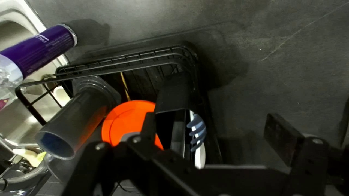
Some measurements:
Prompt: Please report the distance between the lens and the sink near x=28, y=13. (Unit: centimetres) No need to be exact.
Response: 37 centimetres

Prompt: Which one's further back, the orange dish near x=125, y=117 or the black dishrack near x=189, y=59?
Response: the orange dish

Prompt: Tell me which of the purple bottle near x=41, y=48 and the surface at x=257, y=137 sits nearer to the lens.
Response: the purple bottle near x=41, y=48

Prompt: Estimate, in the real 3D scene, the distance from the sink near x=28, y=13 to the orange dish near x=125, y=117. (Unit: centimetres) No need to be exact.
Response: 27 centimetres

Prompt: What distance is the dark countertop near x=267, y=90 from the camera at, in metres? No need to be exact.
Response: 0.35 metres

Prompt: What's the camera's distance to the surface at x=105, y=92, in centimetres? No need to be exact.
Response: 36 centimetres

